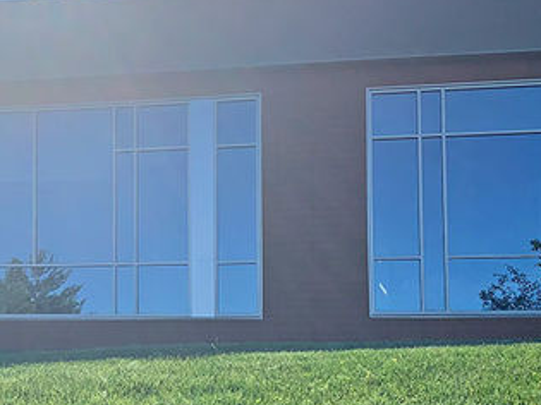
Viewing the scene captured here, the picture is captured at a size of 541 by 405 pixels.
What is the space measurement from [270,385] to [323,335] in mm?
7526

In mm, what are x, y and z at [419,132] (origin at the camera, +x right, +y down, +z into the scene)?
(2079, -984, 17186)

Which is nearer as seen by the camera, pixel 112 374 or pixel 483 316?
pixel 112 374

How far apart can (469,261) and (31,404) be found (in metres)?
9.16

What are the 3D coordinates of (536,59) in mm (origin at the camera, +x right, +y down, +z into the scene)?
(3634, -1985, 17026)

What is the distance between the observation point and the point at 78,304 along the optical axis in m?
17.5

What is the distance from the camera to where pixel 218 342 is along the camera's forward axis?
16.9 metres

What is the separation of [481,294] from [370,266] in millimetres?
1537

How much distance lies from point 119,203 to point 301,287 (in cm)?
298

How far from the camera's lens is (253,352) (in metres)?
12.1

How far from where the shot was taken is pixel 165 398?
9096mm

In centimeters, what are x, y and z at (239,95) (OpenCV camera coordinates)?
(-45, -157, 1746)

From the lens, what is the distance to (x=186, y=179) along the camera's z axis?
57.4 feet

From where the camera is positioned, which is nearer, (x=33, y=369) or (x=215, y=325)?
(x=33, y=369)

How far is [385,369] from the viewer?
10.0 meters

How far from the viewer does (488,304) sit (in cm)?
1685

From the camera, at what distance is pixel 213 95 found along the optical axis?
1755 cm

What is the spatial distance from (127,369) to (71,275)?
7.31 m

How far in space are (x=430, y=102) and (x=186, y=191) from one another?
12.1 ft

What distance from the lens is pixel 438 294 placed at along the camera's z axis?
1689cm
